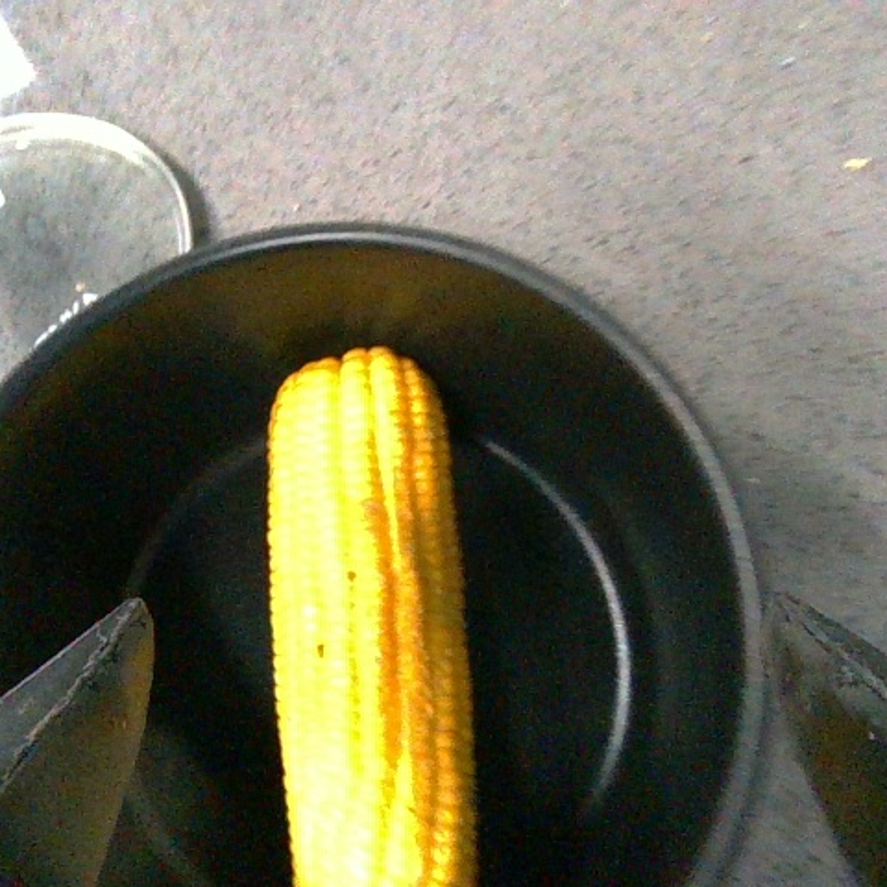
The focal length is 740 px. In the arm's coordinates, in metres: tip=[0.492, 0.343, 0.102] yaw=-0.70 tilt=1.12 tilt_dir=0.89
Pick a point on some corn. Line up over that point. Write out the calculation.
Corn: pixel (366, 577)
Where the gripper would land: (441, 746)
Error right in the picture ≈ -0.017 m
Error up in the picture ≈ 0.036 m
Picture right, in the arm's axes = (cos(yaw), sin(yaw)) = (cos(-0.70), sin(-0.70)) = (0.765, -0.644)
Picture up, in the arm's axes = (-sin(yaw), cos(yaw)) = (0.644, 0.765)
Move = error right · picture right + error up · picture up = -0.017 · (0.765, -0.644) + 0.036 · (0.644, 0.765) = (0.010, 0.038) m
New position = tip + move = (0.492, 0.343) + (0.010, 0.038) = (0.502, 0.381) m
Distance to move = √(0.010² + 0.038²) = 0.039 m
Lined up already (within 0.02 m)? 0.039 ≥ 0.02, so no
